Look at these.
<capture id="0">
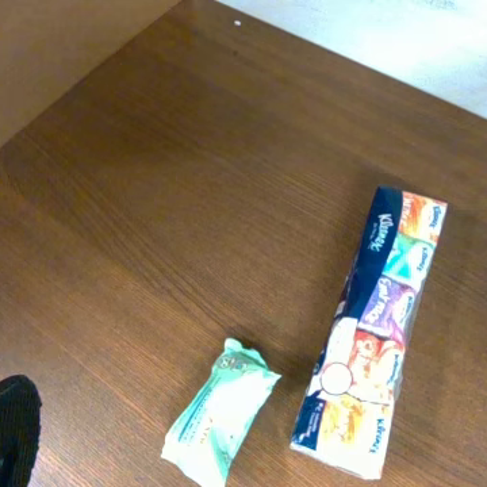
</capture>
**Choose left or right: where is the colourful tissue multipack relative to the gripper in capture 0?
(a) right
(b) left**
(a)

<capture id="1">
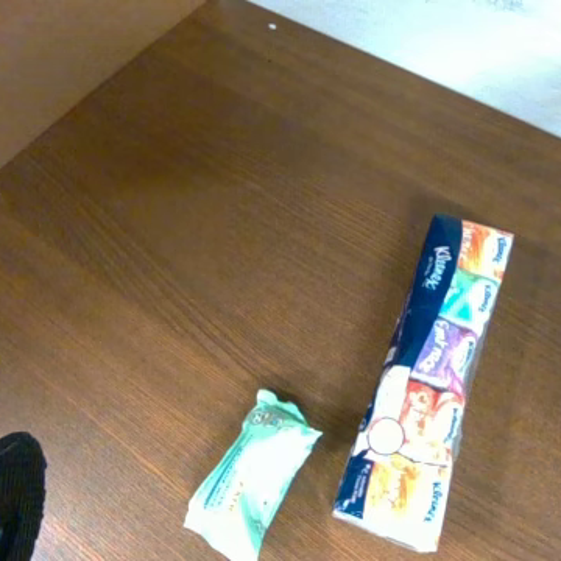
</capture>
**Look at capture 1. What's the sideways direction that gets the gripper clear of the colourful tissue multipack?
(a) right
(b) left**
(b)

